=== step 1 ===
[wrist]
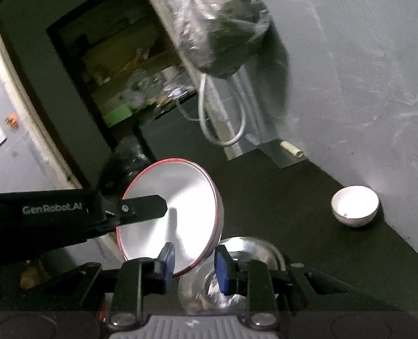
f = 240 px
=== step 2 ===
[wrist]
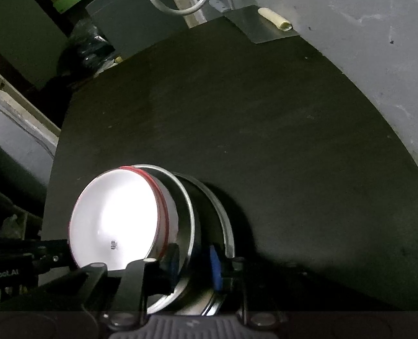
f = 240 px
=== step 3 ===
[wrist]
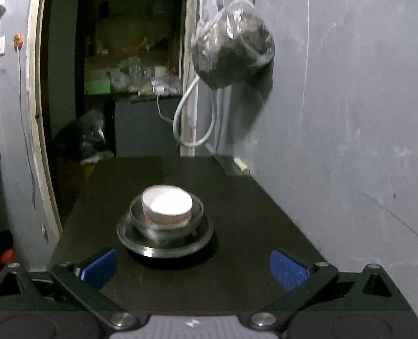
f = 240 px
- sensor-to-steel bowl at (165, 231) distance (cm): 35.3
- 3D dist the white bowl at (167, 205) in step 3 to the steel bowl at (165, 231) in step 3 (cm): 4.6
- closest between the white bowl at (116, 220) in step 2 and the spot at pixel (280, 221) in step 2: white bowl at (116, 220) in step 2
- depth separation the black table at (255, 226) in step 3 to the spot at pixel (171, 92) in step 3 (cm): 99.1
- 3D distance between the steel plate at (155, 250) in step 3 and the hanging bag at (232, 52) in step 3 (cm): 49.5
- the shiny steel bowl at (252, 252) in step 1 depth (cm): 36.2
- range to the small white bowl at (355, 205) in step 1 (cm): 34.2
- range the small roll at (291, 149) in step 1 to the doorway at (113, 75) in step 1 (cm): 187.1
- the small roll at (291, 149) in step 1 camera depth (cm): 62.5
